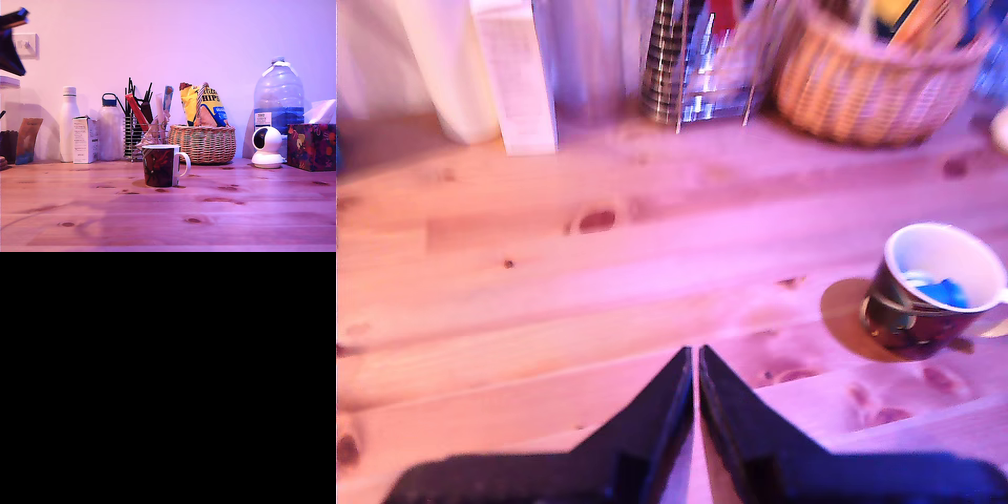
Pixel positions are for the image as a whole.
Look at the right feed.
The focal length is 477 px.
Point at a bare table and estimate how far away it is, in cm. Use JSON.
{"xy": [546, 305], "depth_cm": 39.8}
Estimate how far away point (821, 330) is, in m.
0.395
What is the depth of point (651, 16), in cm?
47.6
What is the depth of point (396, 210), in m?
0.459
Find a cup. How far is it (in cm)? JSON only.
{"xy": [899, 316], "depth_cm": 34.8}
